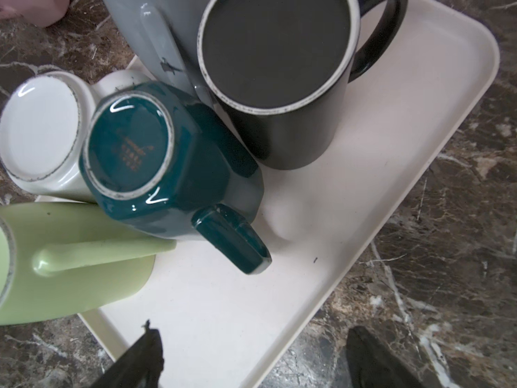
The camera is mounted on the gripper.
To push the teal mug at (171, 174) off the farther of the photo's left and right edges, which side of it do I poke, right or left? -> left
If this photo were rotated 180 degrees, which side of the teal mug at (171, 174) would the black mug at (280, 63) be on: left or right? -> left
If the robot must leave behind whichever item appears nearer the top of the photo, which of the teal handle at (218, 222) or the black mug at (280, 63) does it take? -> the teal handle
